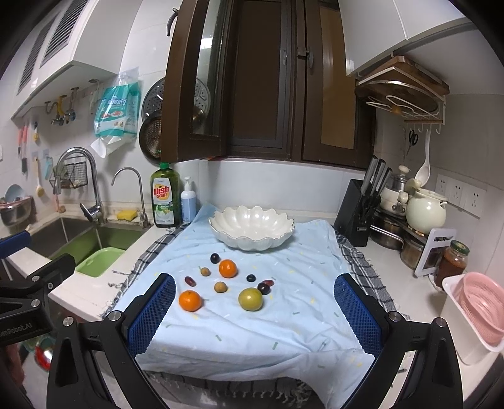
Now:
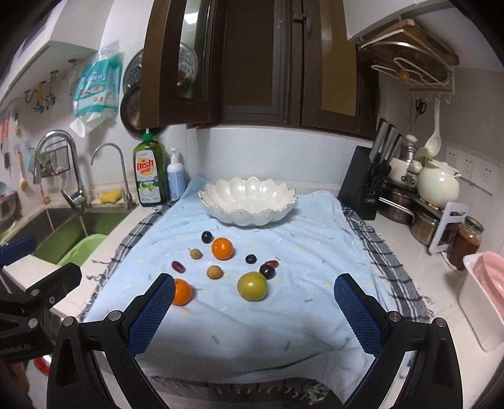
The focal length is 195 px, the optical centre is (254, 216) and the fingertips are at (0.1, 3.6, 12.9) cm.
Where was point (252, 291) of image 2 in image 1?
[250, 302]
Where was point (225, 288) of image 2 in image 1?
[228, 300]
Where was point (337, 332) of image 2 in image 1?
[316, 338]
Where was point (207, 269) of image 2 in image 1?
[214, 284]
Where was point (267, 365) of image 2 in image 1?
[259, 363]
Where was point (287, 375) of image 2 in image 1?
[277, 374]
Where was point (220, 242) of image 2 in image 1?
[225, 263]
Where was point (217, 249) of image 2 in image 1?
[223, 268]
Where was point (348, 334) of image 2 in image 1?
[325, 339]
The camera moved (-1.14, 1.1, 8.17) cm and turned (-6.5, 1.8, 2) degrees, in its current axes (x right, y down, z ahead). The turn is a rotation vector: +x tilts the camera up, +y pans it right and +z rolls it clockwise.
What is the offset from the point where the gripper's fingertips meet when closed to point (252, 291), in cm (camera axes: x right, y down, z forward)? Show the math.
In image 1: (250, 302)
Lens distortion: too large to triangulate
Depth ≈ 27.9 cm
Right of the camera ≈ -0.3 cm
Down from the camera ≈ 11.3 cm
From the fingertips = (right, down, depth) − fingertips = (-0.3, 11.3, 27.9) − (0.1, 3.6, 12.9) = (-0.4, 7.7, 15.0) cm
Would closing now pinch that exact spot? no
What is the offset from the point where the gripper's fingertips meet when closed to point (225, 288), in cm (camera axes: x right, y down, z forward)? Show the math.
In image 1: (228, 300)
Lens distortion: too large to triangulate
Depth ≈ 31.6 cm
Right of the camera ≈ -5.0 cm
Down from the camera ≈ 12.4 cm
From the fingertips = (right, down, depth) − fingertips = (-5.0, 12.4, 31.6) − (0.1, 3.6, 12.9) = (-5.1, 8.8, 18.7) cm
Would closing now pinch that exact spot? no
